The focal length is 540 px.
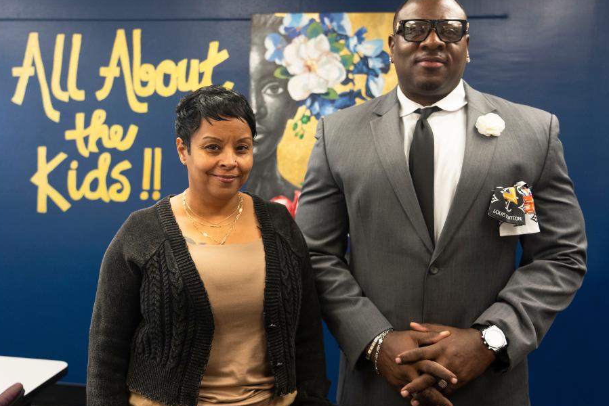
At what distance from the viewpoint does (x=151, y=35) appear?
3.03 meters

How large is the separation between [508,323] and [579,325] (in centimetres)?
181

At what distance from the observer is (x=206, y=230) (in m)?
1.30

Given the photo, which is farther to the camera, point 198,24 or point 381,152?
point 198,24

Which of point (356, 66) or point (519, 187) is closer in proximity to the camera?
point (519, 187)

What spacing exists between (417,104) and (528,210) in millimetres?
410

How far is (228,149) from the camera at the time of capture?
4.09 feet

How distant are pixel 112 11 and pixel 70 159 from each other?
88 cm

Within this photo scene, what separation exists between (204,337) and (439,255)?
0.61m

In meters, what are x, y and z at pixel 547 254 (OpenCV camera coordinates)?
(0.64, 0.14, 1.43)

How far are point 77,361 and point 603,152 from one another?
10.3ft

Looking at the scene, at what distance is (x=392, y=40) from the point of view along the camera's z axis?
1.53 m

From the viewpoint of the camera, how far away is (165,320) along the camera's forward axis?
4.08 feet

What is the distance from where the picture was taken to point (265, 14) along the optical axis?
292 centimetres

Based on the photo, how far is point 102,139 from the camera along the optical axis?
10.2 ft

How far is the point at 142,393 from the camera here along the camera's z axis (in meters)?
1.28

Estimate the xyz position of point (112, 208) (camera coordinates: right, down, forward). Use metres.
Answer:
(-1.12, 0.03, 3.16)

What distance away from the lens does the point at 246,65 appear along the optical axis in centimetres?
298

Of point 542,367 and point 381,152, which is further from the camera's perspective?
point 542,367

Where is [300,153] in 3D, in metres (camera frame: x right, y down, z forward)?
(-0.02, -0.27, 2.94)

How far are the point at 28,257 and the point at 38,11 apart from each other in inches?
56.6
